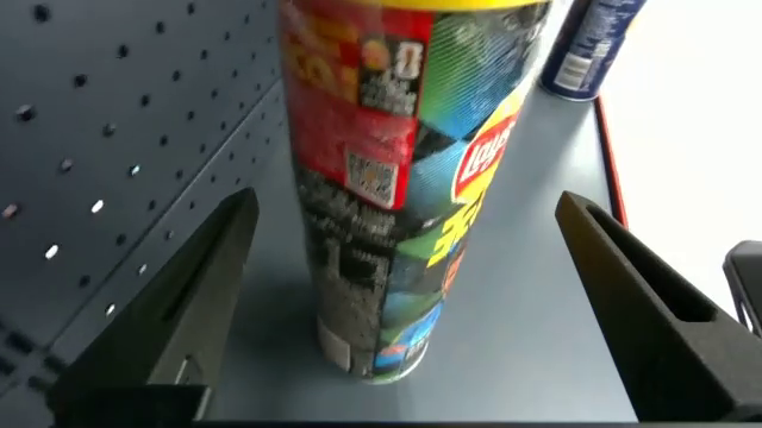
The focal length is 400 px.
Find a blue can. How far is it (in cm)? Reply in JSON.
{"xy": [601, 41], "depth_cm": 38.3}
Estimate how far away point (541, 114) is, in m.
0.408
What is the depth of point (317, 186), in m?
0.118
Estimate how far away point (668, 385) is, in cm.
8.2
